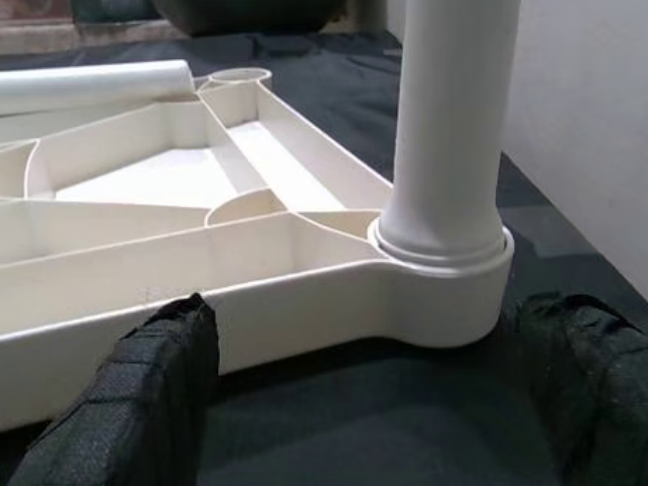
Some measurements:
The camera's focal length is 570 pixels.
- Camera distance of the spot at pixel (419, 109)?
- 7.5 inches from the camera.
- Depth reading at the spot at pixel (366, 7)?
- The camera is 35.9 inches from the spot at pixel (366, 7).
- distance camera the spot at pixel (464, 102)
- 7.2 inches, roughly.
- Is the spot at pixel (303, 27) nearer the camera than the spot at pixel (455, 350) is?
- nope
- Of the two, the spot at pixel (64, 26) and the spot at pixel (6, 213), which one is farther back?
- That's the spot at pixel (64, 26).
